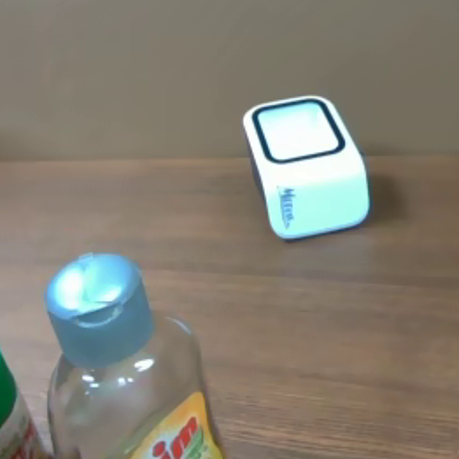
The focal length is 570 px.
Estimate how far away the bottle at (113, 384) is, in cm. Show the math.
Real size ≈ 5.3 cm
Opposite edges: (49, 401), (200, 363)
Apparent size = √((200 - 49)² + (401 - 363)²) = 156 px
Depth = focal length × real size / apparent size = 570 × 5.3 / 156 = 19.4 cm
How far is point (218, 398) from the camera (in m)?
0.345
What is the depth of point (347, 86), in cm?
60.8
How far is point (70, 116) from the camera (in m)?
0.723
